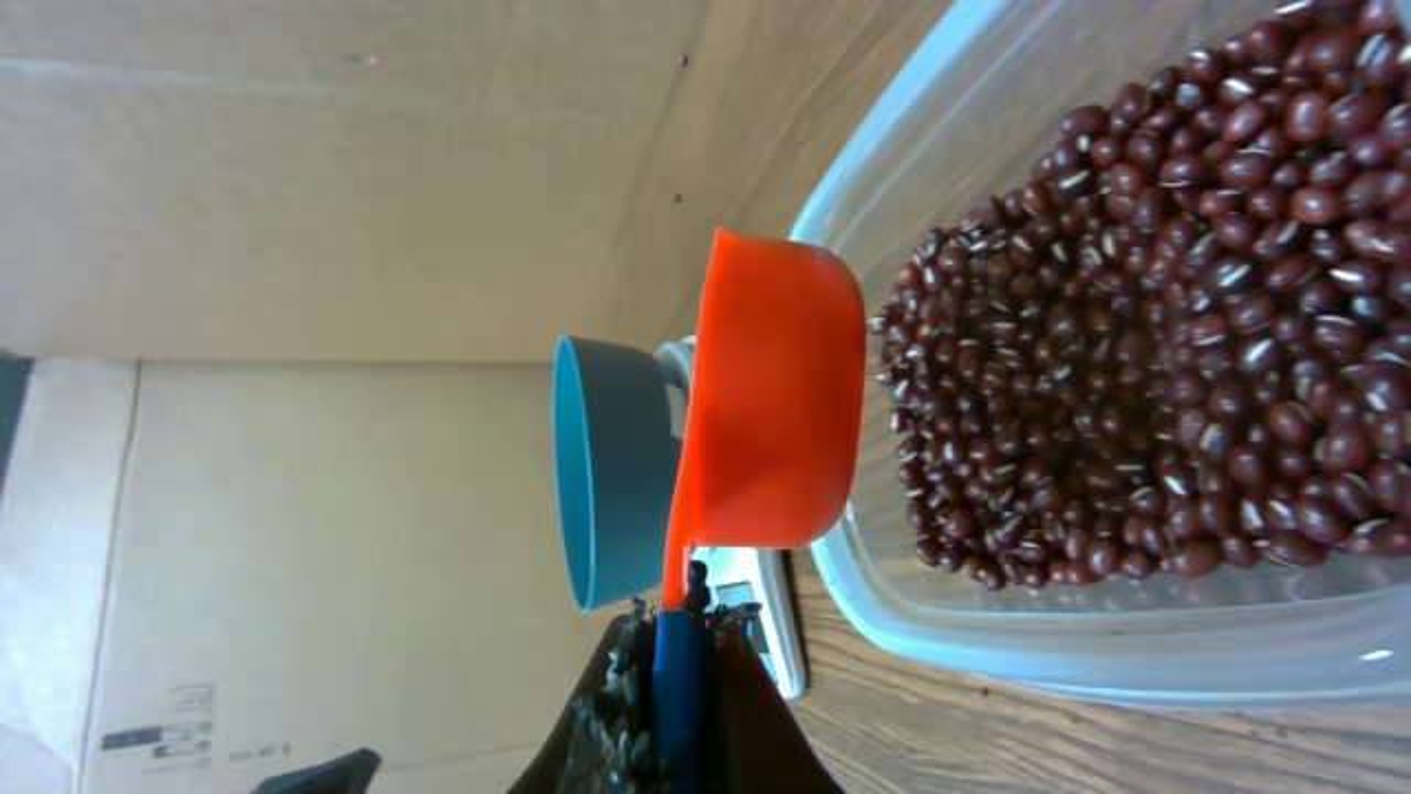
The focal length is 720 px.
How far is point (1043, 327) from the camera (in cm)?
16.4
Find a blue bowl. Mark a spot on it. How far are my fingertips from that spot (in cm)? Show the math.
Where the fingertips would meet: at (698, 656), depth ≈ 9.5 cm
Blue bowl: at (614, 444), depth ≈ 36.5 cm
Forward = object depth − fingertip depth = 36.5 − 9.5 = 27.0 cm
Right of the fingertips ≈ -4.4 cm
Down from the fingertips ≈ -0.9 cm
Distance = √(forward² + right² + down²) = √(27.0² + (-4.4)² + (-0.9)²) = 27.4 cm
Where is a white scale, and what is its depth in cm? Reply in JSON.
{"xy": [746, 576], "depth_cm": 38.8}
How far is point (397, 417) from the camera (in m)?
1.150
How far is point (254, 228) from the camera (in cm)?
69.9
